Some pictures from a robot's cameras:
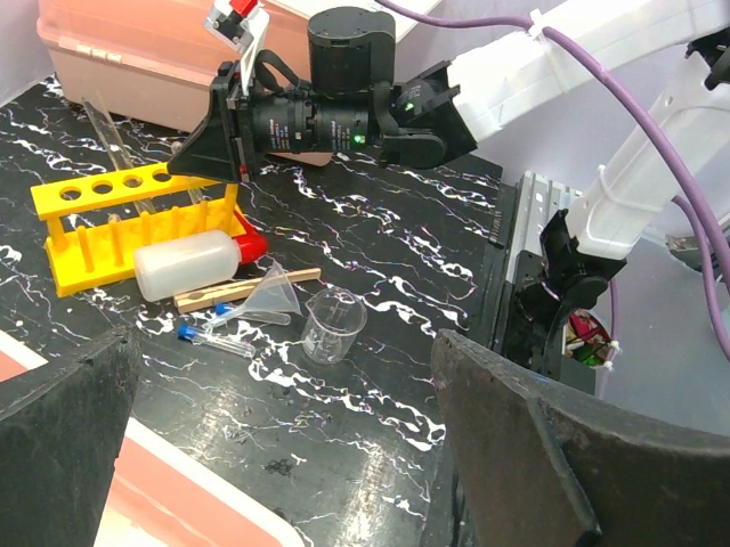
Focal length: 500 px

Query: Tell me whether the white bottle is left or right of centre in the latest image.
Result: left
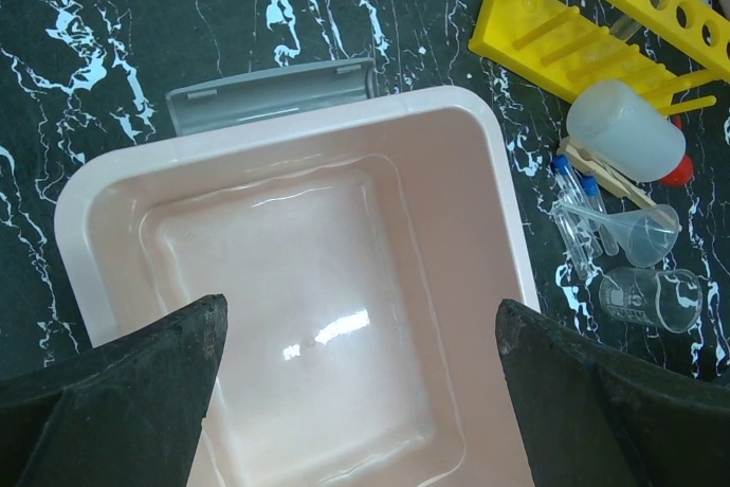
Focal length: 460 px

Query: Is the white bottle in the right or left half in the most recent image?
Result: right
